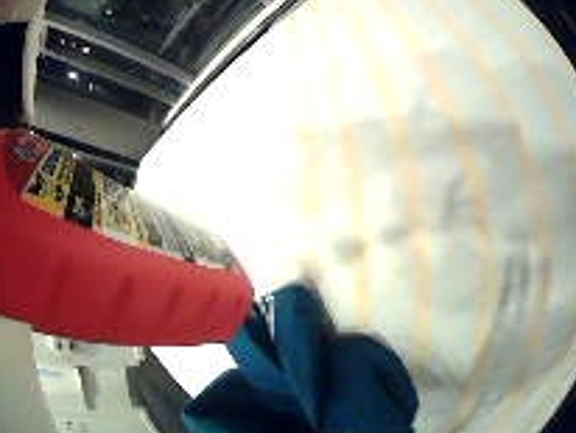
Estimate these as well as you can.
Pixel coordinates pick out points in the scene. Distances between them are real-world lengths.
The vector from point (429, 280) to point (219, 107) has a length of 614 millimeters.
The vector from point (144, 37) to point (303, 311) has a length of 2617 millimeters.
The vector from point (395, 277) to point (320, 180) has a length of 154 millimeters.
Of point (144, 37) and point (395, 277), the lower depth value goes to point (395, 277).
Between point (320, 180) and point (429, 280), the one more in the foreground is point (429, 280).
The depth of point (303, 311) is 227 millimeters.
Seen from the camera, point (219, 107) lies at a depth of 533 millimeters.
